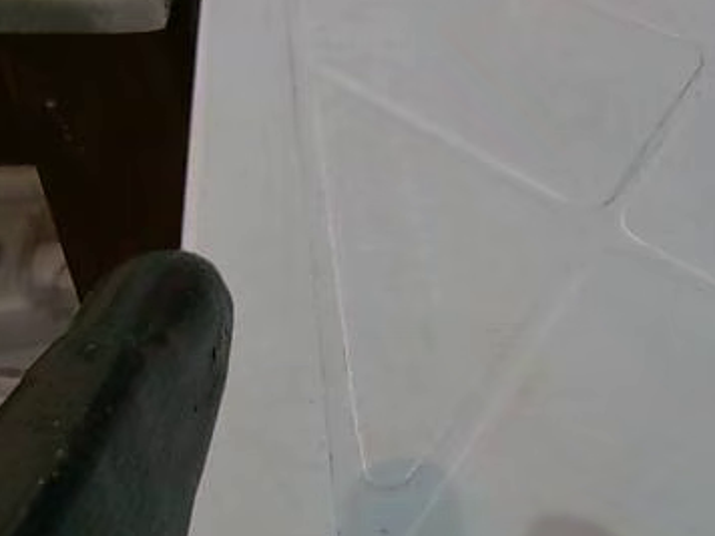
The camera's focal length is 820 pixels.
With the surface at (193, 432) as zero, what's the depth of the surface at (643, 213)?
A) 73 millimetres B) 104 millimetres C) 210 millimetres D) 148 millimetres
B
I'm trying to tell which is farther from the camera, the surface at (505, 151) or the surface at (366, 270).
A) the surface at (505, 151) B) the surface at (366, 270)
A
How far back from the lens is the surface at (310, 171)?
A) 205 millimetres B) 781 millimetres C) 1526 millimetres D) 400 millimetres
A
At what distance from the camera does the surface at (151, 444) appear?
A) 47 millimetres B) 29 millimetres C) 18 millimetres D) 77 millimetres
D
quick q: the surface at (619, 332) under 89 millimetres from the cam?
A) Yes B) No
B
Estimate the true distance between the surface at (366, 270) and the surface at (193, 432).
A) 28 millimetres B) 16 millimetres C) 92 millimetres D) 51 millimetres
C
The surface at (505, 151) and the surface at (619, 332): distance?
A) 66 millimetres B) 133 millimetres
A
